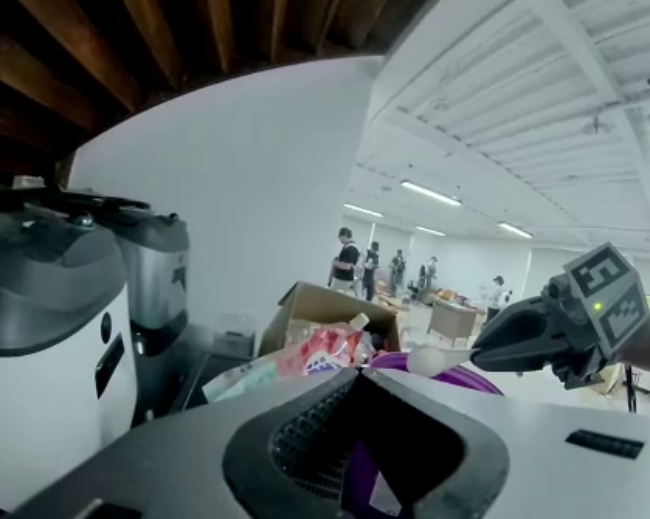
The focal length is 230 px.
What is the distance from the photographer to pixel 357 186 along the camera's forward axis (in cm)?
416.7

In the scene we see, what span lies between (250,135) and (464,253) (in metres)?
5.518

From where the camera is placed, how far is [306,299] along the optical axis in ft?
3.248

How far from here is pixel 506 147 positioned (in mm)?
1974

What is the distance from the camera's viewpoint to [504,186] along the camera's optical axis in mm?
2708

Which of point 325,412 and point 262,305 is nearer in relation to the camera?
point 325,412

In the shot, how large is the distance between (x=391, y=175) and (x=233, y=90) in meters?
3.021

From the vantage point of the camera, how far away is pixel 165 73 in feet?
2.846

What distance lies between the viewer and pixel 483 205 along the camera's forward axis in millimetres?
3691

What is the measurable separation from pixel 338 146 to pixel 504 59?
132.2 cm

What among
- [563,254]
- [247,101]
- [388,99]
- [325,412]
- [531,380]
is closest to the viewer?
[325,412]

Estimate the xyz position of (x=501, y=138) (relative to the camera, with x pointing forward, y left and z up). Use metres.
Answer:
(1.862, -1.817, 1.278)

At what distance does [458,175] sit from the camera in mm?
2905

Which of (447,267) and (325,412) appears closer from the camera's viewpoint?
(325,412)

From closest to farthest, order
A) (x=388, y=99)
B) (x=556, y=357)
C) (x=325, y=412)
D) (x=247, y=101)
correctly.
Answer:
(x=325, y=412)
(x=556, y=357)
(x=247, y=101)
(x=388, y=99)

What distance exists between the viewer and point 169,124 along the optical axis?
3.558 feet

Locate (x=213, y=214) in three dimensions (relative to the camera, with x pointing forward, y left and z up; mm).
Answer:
(1240, 619, 243)

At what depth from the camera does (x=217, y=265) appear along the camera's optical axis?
4.244 feet

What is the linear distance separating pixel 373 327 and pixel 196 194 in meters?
1.176

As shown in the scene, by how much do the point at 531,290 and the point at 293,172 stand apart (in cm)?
606.6

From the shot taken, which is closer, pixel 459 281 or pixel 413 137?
pixel 413 137

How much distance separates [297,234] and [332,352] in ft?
3.562

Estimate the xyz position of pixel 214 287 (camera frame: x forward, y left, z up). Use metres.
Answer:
(1.308, 0.635, -0.161)
